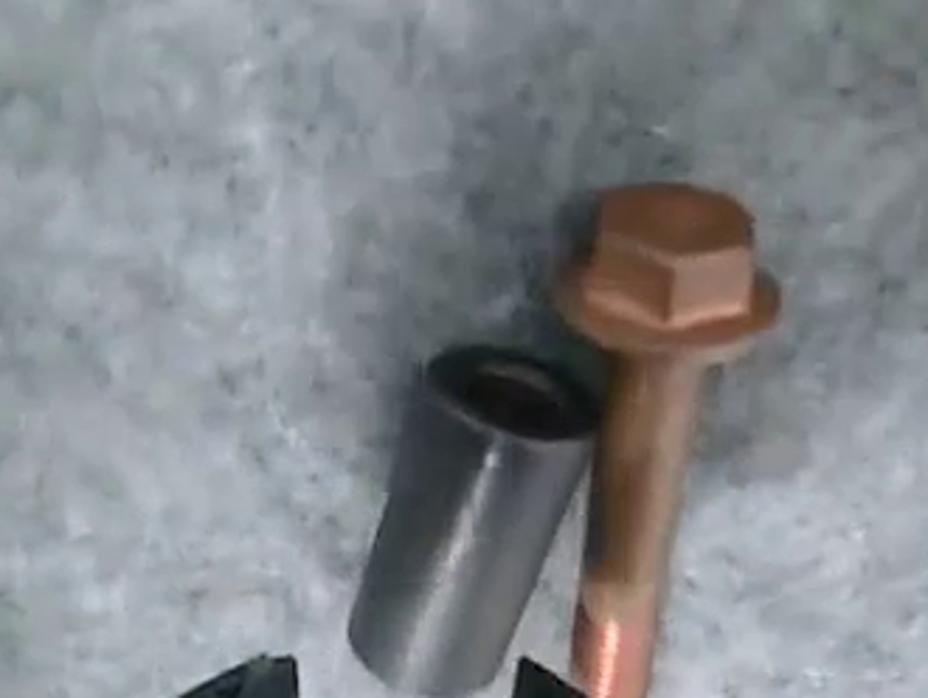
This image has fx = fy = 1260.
> Measure longest side of the dark grey metal tube sleeve.
Around 1.5 inches
> How wide must the gripper open to fit around the dark grey metal tube sleeve?
Around 0.7 inches
> What is the distance between the camera and the dark grey metal tube sleeve?
Around 4.9 inches
